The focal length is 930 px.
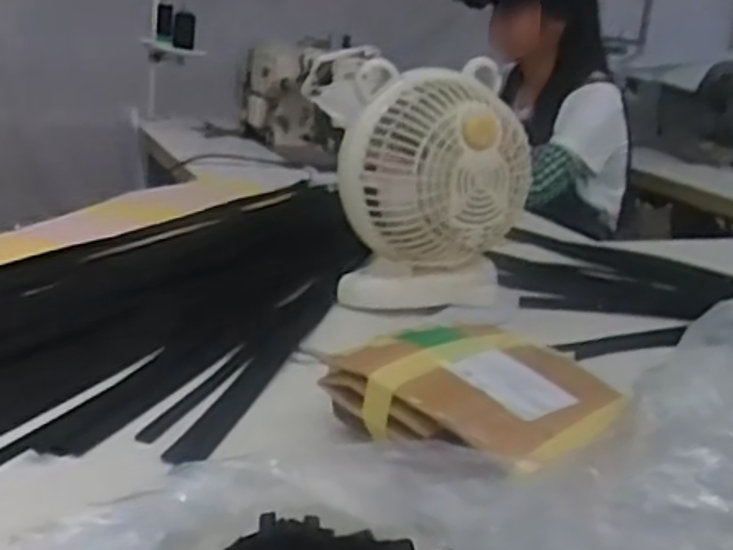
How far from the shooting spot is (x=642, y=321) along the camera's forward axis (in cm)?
121.1

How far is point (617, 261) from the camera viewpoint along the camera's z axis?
133.7cm

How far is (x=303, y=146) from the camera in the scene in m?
2.073

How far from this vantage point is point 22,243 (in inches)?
45.06

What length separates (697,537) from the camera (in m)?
0.437

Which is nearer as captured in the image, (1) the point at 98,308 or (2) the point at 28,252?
(1) the point at 98,308

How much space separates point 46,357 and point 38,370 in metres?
0.027

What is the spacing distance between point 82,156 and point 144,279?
1700mm

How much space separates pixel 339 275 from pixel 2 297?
0.373m

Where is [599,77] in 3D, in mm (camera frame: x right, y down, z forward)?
(491, -416, 1982)

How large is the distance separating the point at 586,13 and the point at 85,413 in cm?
155.8

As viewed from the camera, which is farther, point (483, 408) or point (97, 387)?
point (97, 387)

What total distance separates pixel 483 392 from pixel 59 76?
222.1 centimetres

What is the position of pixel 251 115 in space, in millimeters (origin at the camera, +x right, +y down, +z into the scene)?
(-274, -379, 2209)

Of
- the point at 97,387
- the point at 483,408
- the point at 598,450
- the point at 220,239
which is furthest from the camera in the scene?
the point at 220,239

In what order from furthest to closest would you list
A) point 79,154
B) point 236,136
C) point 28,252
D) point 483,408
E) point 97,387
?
point 79,154 > point 236,136 > point 28,252 > point 97,387 > point 483,408

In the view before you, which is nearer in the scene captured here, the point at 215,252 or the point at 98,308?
the point at 98,308

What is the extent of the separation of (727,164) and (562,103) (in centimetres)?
81.1

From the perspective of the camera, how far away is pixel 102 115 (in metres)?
2.543

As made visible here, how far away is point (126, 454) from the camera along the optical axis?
0.700 metres

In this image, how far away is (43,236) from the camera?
3.939 feet

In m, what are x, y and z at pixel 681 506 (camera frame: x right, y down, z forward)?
(0.148, 0.109, 0.444)

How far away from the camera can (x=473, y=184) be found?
1008 millimetres
